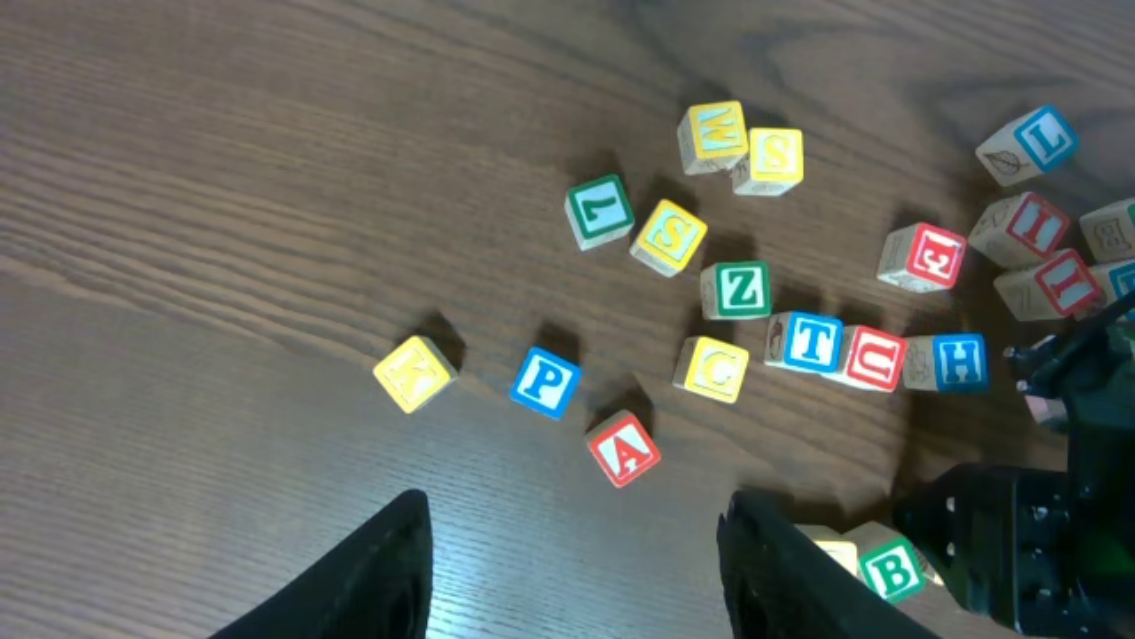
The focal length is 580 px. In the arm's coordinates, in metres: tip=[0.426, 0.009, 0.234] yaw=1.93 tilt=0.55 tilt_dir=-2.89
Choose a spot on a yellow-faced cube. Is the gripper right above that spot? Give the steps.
Yellow-faced cube: at (715, 361)
Going straight down, the gripper lands at: (540, 416)
Gap right in the image ≈ 0.093 m
Gap up in the image ≈ 0.032 m
Image right, in the arm's axes = (cos(yaw), sin(yaw)) = (cos(1.93), sin(1.93)) = (-0.352, 0.936)
Image up, in the arm's axes = (-sin(yaw), cos(yaw)) = (-0.936, -0.352)
Move = gap right × image right + gap up × image up = 0.093 × (-0.352, 0.936) + 0.032 × (-0.936, -0.352) = (-0.063, 0.076) m
Target = tip + move = (0.426, 0.009) + (-0.063, 0.076) = (0.363, 0.085) m
Distance to move = √((-0.063)² + 0.076²) = 0.099 m
Lined up (within 0.02 m)? 0.099 ≥ 0.02, so no
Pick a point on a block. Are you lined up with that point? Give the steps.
Block: at (1034, 142)
Going straight down, the gripper lands at: (540, 416)
Gap right in the image ≈ 0.280 m
Gap up in the image ≈ 0.160 m
Image right, in the arm's axes = (cos(yaw), sin(yaw)) = (cos(1.93), sin(1.93)) = (-0.352, 0.936)
Image up, in the arm's axes = (-sin(yaw), cos(yaw)) = (-0.936, -0.352)
Move = gap right × image right + gap up × image up = 0.280 × (-0.352, 0.936) + 0.160 × (-0.936, -0.352) = (-0.248, 0.206) m
Target = tip + move = (0.426, 0.009) + (-0.248, 0.206) = (0.178, 0.215) m
Distance to move = √((-0.248)² + 0.206²) = 0.322 m
Lined up (within 0.02 m)? 0.322 ≥ 0.02, so no
